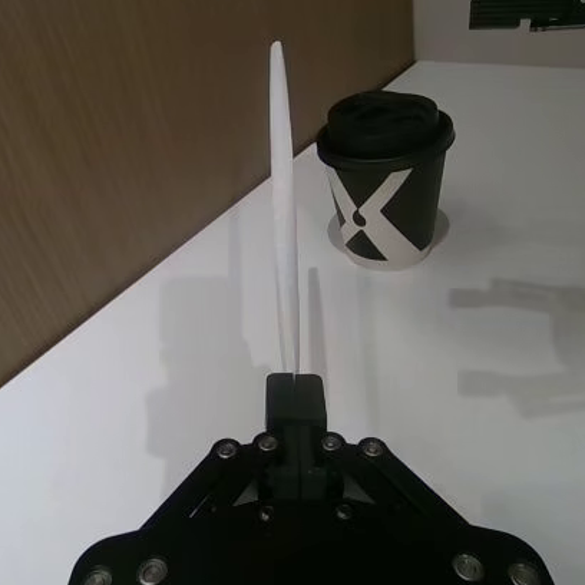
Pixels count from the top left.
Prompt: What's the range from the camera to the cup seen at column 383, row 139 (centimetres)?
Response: about 34.8 centimetres

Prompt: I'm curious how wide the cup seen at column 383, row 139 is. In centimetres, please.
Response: about 7.9 centimetres

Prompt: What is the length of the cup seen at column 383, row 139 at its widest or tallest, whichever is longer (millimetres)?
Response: about 123 millimetres

